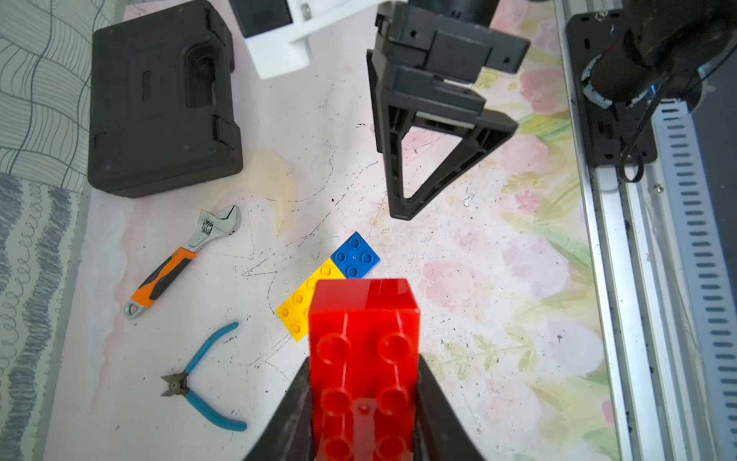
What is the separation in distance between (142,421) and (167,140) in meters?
0.341

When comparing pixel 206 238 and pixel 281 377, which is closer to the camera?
pixel 281 377

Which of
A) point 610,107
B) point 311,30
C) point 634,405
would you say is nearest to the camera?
point 311,30

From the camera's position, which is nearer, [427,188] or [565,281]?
[427,188]

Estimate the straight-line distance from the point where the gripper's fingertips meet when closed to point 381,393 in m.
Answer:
0.024

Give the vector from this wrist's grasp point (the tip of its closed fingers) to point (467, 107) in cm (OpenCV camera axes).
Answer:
(4.6, -9.9, 2.0)

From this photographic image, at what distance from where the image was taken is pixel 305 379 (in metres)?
0.081

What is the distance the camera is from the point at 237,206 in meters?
0.363

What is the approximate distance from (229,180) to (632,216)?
52.2 centimetres

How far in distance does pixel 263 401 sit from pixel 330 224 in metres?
0.222

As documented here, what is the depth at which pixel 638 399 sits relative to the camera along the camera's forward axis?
0.904ft

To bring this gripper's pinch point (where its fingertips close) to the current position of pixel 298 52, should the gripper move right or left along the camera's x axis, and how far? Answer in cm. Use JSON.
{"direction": "left", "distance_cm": 3.6}

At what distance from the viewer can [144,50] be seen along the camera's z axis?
0.354 meters

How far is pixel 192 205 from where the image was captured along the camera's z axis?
0.379 meters

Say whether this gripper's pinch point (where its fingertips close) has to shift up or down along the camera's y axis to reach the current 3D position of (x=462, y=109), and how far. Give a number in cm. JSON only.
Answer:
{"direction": "up", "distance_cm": 9.8}

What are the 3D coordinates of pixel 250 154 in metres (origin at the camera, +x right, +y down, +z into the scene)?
(-0.166, -0.097, 0.381)

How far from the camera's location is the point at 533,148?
334 millimetres

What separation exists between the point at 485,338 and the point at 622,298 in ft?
0.520

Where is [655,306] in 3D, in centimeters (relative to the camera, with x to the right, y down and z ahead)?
(32.5, 8.6, 28.7)

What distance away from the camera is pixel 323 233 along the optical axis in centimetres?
34.8

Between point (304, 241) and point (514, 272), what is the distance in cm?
26.6

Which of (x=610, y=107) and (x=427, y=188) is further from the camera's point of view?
(x=610, y=107)

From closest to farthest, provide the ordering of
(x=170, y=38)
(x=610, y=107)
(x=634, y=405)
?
(x=634, y=405), (x=610, y=107), (x=170, y=38)

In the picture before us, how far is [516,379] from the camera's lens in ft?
0.960

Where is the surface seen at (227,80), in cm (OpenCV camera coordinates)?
(-19.3, -19.1, 36.7)

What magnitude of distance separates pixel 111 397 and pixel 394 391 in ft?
1.550

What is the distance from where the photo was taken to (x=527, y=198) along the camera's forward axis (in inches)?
12.77
